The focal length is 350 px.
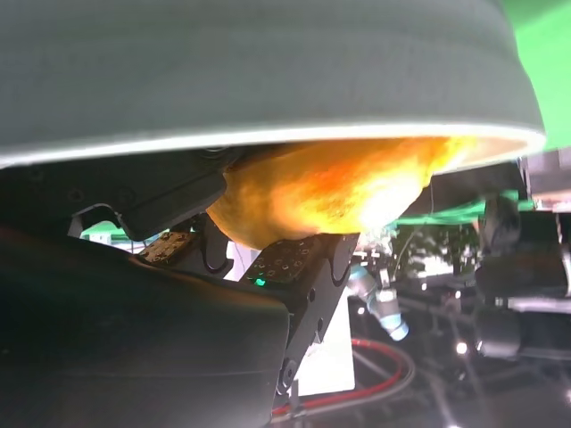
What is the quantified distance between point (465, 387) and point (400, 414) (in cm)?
96.9

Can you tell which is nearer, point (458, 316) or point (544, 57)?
point (544, 57)

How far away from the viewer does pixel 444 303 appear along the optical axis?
5815 mm

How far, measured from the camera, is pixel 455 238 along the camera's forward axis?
168.59 inches

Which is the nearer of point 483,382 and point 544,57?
point 544,57

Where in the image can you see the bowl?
(251, 72)

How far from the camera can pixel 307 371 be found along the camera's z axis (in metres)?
2.00

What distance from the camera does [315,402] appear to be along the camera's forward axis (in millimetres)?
4500

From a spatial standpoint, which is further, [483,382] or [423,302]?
[423,302]

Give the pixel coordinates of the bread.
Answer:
(339, 187)

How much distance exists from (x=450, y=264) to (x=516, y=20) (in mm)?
4632

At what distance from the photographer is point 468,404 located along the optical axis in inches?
157.91

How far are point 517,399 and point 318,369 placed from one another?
3256 millimetres

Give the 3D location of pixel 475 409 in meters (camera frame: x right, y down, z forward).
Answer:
(2.107, 2.234, 3.887)

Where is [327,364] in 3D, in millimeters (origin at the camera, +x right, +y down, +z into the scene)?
(222, 890, 2031)

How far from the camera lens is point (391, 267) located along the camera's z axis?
4.070 feet

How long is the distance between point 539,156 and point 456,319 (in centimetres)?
454.8

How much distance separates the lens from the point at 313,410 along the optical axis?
14.142 feet

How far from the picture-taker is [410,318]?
19.772ft
